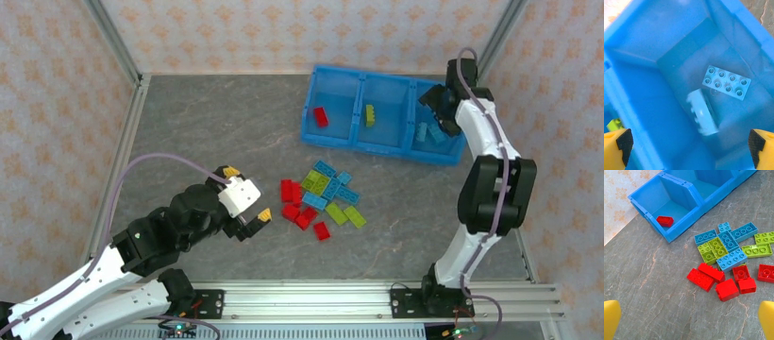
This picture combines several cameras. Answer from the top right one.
fingertip-to-light blue lego at pixel (726, 82) lateral offset = Right 5.4 centimeters
the light blue lego at pixel (726, 82) distance along gripper axis = 11.5 centimeters
